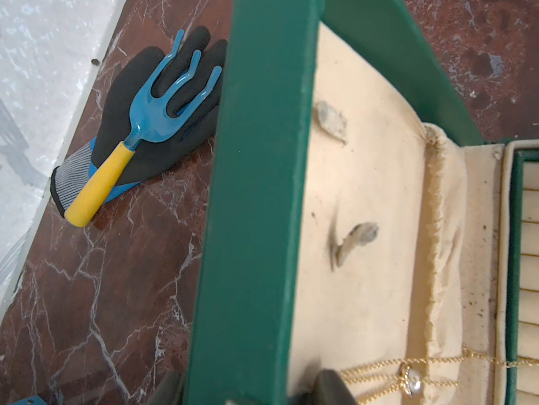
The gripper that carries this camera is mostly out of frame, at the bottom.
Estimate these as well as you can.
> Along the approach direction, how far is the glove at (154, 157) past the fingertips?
24.6 cm
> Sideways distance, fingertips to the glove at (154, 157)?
9.6 cm left
